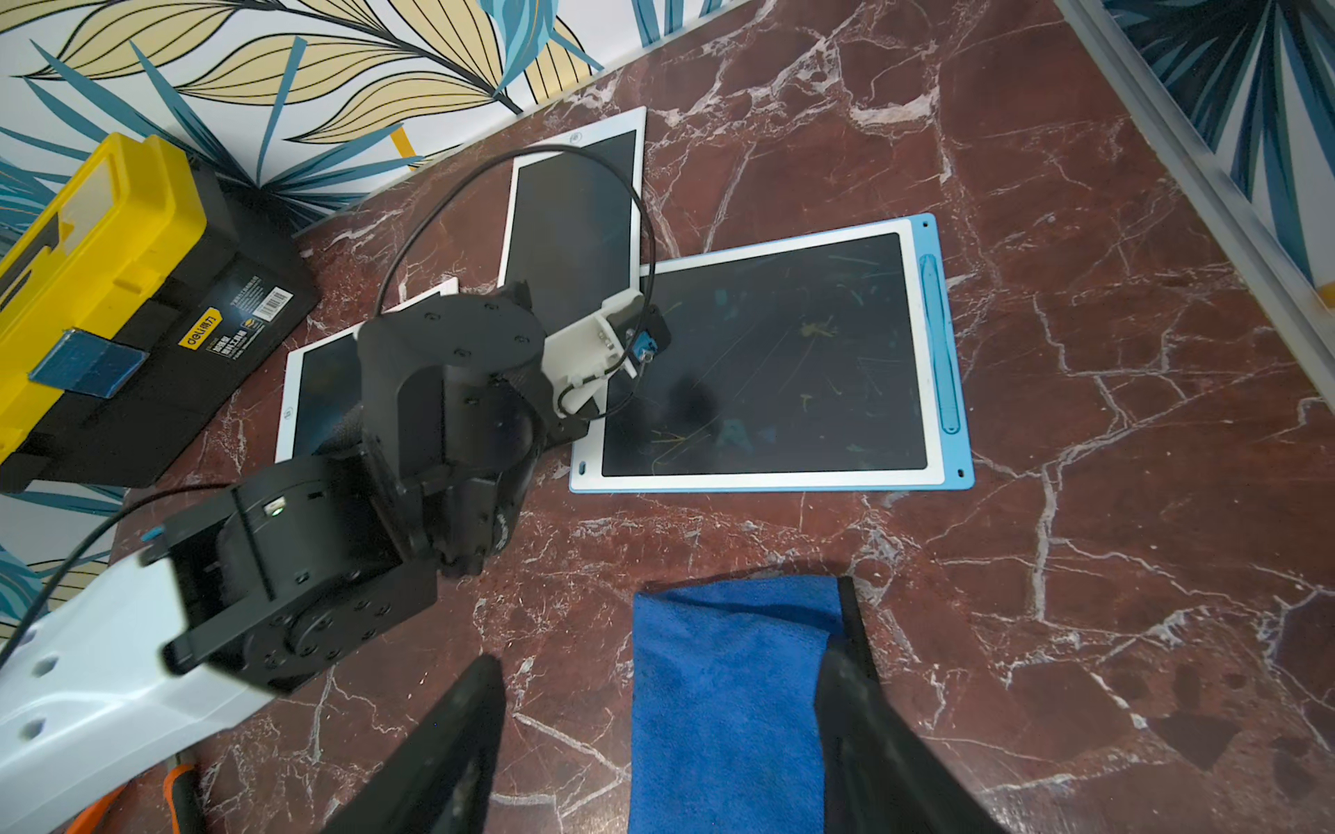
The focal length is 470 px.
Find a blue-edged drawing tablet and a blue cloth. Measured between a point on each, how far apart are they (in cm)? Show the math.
Blue-edged drawing tablet: pixel (799, 389), depth ~ 34.4 cm
Blue cloth: pixel (730, 641), depth ~ 29.4 cm
Difference across the image ~ 16.0 cm
Depth difference = 34.4 - 29.4 = 5.0 cm
Distance = sqrt(difference across the image**2 + depth difference**2) = sqrt(16.0**2 + 5.0**2) = 16.8 cm
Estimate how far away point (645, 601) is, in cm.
32.7
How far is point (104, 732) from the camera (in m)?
0.159
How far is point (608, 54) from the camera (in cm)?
53.5
